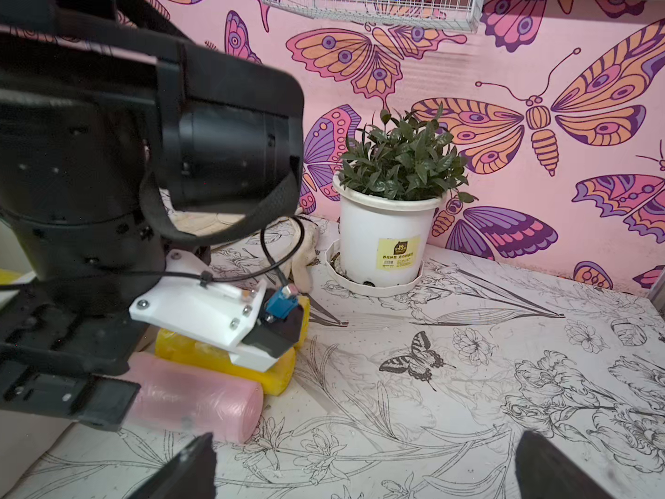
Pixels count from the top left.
If the gripper picked up the white plant pot at (386, 228), would it bring it closer to the camera or farther from the camera to place it at the pink roll?
Answer: Closer
With the gripper held still, toward which side of the image should the pink roll be moved to come in line with it?
Answer: Right
For the pink roll, the stationary target, which direction must the white plant pot at (386, 228) be moved horizontally in the image?
Answer: Left
In the image, does the white plant pot at (386, 228) appear up or down from the pink roll?
Answer: Up
